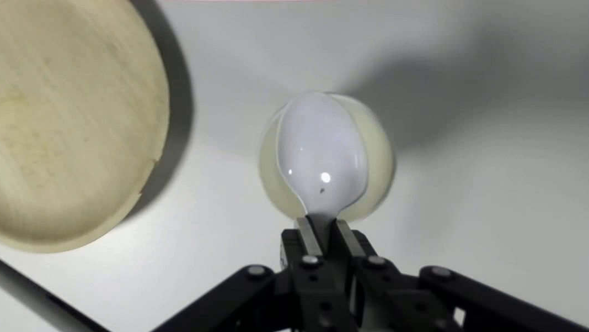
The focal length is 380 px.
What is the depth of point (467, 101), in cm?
27.7
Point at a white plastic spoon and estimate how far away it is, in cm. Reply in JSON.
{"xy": [321, 147], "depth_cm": 17.1}
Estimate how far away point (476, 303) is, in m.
0.105
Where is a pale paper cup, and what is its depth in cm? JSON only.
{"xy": [380, 157], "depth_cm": 20.7}
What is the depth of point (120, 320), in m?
0.366
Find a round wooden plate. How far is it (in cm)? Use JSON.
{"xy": [32, 110], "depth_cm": 32.9}
